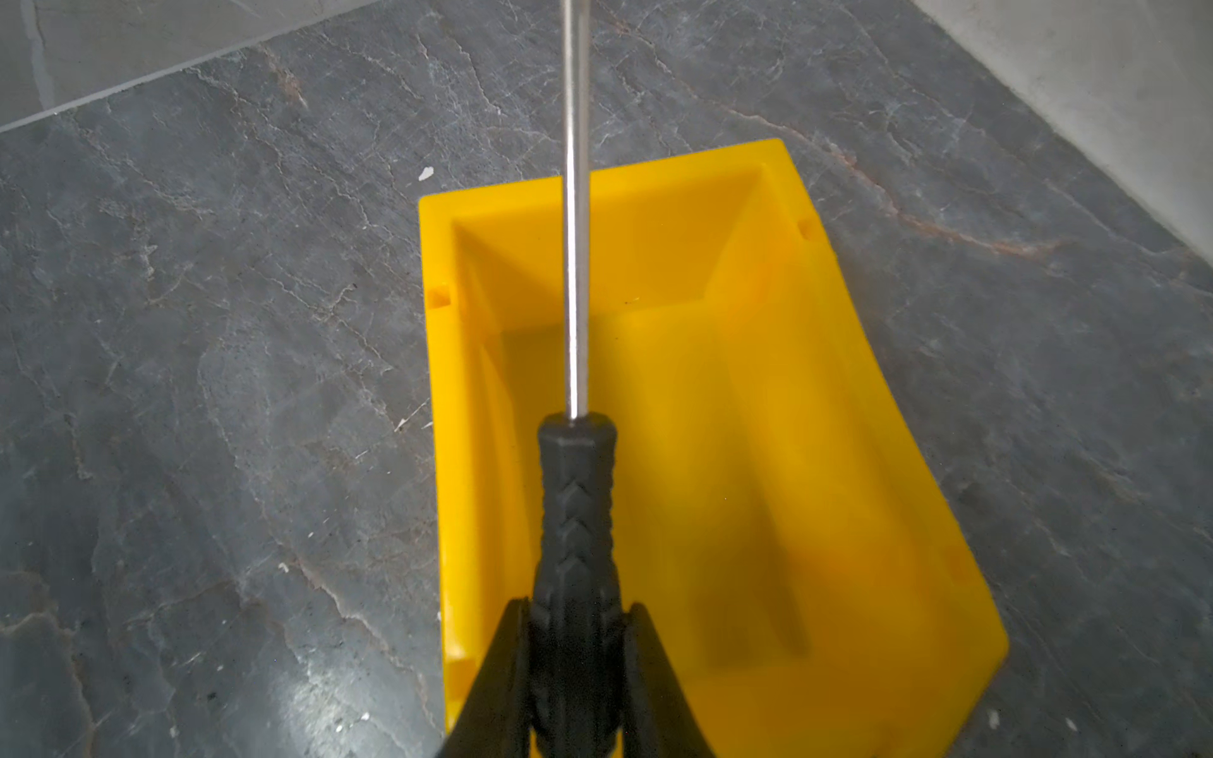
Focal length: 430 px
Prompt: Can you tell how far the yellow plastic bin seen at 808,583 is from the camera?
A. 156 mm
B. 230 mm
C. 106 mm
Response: A

